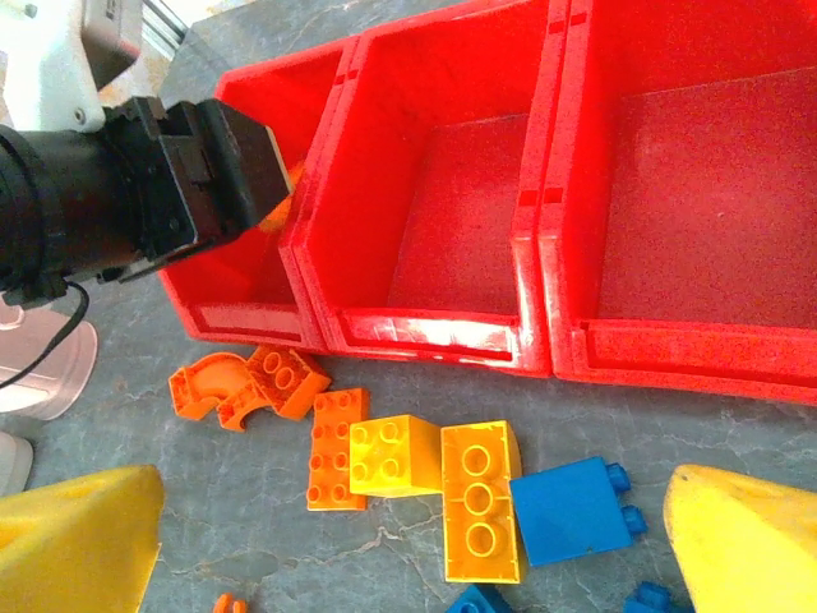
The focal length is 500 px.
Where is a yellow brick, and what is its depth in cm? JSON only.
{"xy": [395, 457], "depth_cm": 22.1}
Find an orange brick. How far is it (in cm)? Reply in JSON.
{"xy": [336, 465], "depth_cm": 26.2}
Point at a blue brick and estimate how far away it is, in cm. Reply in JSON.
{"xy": [575, 511], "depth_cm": 18.6}
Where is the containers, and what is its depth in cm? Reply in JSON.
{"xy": [549, 353], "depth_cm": 20.9}
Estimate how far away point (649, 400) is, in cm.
21.8
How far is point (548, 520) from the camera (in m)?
0.190
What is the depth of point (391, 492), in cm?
23.0
